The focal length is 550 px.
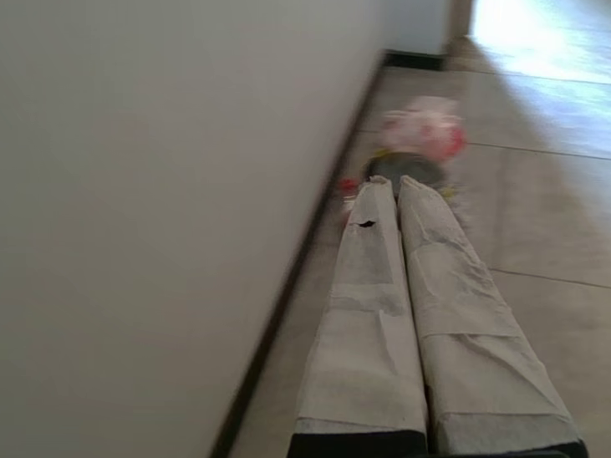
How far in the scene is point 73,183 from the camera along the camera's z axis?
1.390ft

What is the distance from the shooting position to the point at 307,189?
1.029 meters

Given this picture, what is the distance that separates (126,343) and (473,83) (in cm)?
127.2

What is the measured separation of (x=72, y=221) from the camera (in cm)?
42.8

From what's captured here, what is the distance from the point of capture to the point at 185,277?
0.619 meters

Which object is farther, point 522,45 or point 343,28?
point 522,45

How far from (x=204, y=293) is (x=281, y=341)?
290mm

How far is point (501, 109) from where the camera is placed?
1392mm

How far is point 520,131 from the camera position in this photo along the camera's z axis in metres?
1.309

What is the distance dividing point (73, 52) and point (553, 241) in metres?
0.916

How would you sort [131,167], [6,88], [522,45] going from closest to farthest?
[6,88] < [131,167] < [522,45]

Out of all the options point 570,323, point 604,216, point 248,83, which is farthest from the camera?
point 604,216

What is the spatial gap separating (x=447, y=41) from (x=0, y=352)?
145.8 centimetres

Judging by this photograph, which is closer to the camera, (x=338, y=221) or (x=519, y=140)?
(x=338, y=221)

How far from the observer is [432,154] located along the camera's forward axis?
1151 millimetres

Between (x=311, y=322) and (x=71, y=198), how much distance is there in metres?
0.589

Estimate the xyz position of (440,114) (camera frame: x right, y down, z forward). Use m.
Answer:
(0.307, -0.258, 1.214)

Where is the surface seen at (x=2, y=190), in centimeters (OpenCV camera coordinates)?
(-19.1, -2.5, 36.1)

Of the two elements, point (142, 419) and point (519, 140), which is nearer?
point (142, 419)

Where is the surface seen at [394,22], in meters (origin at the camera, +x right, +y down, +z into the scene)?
(0.251, -0.581, 1.522)

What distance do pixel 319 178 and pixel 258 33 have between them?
1.395 ft

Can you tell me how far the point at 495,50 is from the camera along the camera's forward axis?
5.360 ft

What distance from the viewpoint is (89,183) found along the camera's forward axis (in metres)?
0.438
